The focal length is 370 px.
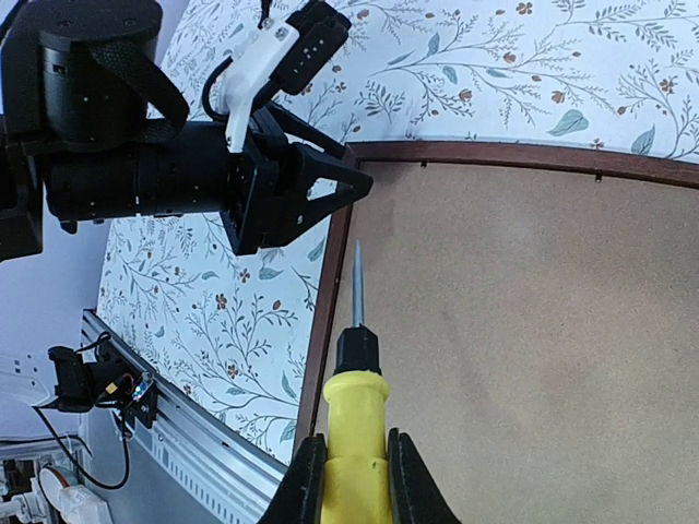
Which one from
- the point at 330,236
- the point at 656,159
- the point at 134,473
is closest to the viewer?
the point at 656,159

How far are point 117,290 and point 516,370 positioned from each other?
22.81 inches

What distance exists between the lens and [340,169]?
0.224 m

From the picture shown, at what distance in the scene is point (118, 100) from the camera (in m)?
0.127

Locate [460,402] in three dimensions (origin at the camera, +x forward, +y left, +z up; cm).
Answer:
(24.9, -7.9, -10.3)

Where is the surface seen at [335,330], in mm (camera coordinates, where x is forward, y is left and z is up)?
(307, 13, -58)

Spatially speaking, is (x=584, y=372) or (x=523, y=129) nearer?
(x=584, y=372)

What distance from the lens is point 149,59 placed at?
124 mm

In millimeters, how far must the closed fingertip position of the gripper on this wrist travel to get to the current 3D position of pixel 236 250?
151

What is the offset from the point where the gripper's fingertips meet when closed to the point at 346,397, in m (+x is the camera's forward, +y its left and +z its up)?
(0.003, 0.003, 0.015)

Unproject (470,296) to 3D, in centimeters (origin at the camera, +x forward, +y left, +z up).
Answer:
(25.6, -8.5, -2.6)

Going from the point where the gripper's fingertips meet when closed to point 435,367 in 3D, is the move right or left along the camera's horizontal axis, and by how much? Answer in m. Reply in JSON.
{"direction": "right", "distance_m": 0.060}

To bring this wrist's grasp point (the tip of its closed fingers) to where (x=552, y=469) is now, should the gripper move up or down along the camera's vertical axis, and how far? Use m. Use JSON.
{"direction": "down", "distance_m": 0.096}

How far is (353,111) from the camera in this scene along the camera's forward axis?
1.094 feet

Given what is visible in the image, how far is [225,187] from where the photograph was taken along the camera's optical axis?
203 millimetres

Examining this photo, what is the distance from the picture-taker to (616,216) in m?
0.209

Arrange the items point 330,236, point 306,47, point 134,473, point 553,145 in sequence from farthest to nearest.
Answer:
point 134,473 → point 330,236 → point 553,145 → point 306,47

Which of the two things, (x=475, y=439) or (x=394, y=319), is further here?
(x=394, y=319)

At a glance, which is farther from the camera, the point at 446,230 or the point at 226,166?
the point at 446,230

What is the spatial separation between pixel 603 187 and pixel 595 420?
0.161m

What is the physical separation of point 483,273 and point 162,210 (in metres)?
0.213

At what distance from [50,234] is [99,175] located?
552 mm

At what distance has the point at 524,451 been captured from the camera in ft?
0.723

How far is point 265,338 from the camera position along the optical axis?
355 mm

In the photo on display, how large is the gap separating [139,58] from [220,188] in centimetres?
9.3

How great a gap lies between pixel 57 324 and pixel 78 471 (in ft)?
1.294

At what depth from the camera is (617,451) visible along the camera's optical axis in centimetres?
18.7
